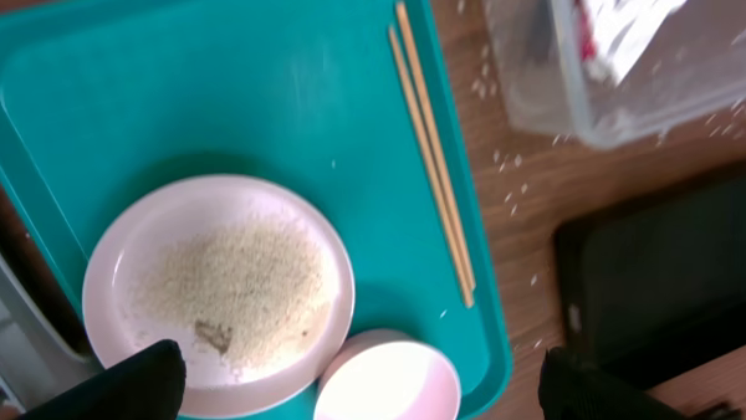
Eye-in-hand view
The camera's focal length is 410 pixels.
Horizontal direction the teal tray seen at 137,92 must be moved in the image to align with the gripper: right.
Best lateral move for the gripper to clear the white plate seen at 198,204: right.
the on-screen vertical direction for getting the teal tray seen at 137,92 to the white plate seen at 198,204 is down
